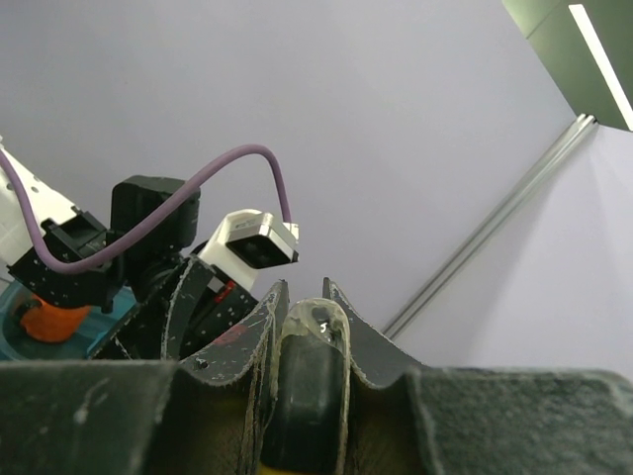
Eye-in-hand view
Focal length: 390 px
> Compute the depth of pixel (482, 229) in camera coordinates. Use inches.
35.7 inches
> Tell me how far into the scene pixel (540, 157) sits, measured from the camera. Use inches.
34.0 inches
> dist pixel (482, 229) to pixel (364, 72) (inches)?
18.2 inches
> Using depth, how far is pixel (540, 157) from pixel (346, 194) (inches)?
18.1 inches
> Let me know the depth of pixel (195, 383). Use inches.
1.5 inches
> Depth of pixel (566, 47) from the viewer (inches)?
109.9 inches
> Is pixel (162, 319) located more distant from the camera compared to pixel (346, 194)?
no
